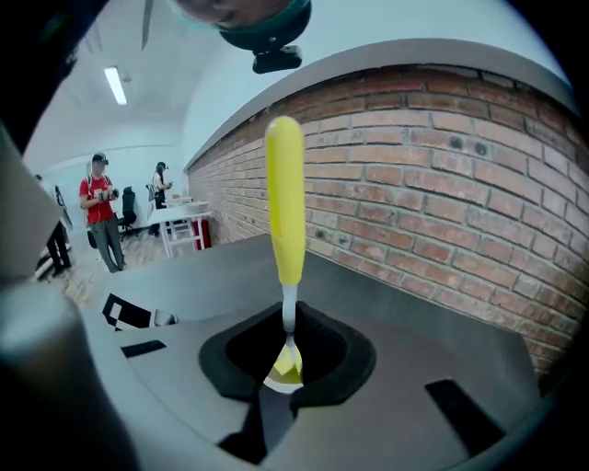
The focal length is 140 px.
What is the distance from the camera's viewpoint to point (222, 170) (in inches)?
43.03

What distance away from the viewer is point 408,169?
0.295 m

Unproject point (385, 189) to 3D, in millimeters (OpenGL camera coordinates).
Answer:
(254, 125, -351)

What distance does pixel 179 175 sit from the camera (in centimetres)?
258.0

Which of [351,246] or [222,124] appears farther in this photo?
[222,124]

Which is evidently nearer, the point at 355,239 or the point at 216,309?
the point at 216,309

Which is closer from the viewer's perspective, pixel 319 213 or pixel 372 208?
pixel 372 208

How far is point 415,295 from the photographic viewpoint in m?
0.327

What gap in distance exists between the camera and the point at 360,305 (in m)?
0.318

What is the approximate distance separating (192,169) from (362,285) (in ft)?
9.971

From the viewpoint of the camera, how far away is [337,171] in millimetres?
439

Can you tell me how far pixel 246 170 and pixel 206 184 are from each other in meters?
1.079

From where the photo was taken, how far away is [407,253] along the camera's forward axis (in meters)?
0.338

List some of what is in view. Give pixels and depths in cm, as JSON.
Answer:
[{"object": "brush stem", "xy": [290, 317], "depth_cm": 9.4}]

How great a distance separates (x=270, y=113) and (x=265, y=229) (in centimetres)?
63.2

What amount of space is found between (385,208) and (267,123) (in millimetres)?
692

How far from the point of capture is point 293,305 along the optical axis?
0.310ft

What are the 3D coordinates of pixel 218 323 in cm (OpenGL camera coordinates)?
(-16.7, -19.3, -24.4)
